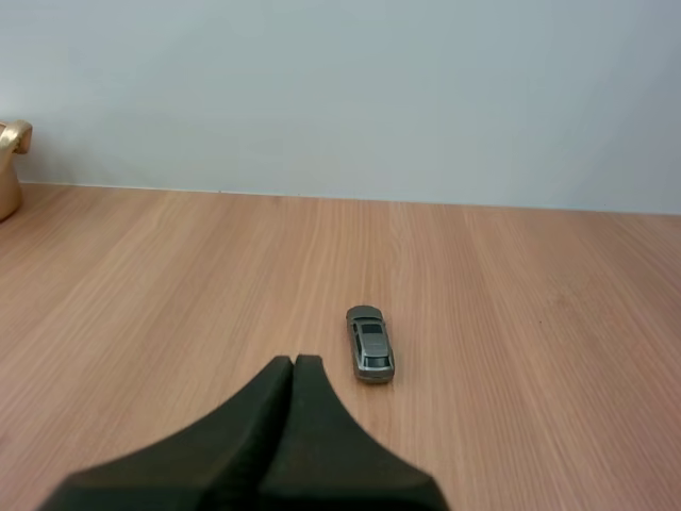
1. Estimate the camera's range to the small grey toy car located at (371, 344). Answer in m. Reply in plain English.
In camera coordinates, the small grey toy car located at (371, 344) has a depth of 0.271 m.
2. How far into the scene is pixel (162, 26), counting from the camera, in m? Reply in plain English.
Looking through the camera, pixel (162, 26) is about 0.393 m away.
3. Depth check: which is nearer the camera, pixel (4, 341) or pixel (23, 406)? Reply in plain English.
Checking pixel (4, 341) against pixel (23, 406), the one with less depth is pixel (23, 406).
4. distance camera pixel (273, 59)
Answer in m. Reply in plain English.
From where the picture was taken, pixel (273, 59) is about 0.405 m away.
5. Say how far the small grey toy car located at (371, 344) is from pixel (4, 341). Answer in m. Reply in plain English.
Measured in 3D, the distance from the small grey toy car located at (371, 344) to pixel (4, 341) is 0.264 m.
6. Work out how far pixel (655, 114) is from the camera's viewpoint. Answer in m. Reply in plain English.
Pixel (655, 114) is at a depth of 0.415 m.
7. What's the camera's distance to pixel (552, 121), in m? Reply in plain English.
Pixel (552, 121) has a depth from the camera of 0.425 m.
8. Is distance camera to pixel (650, 141) smaller than 1 m?
yes
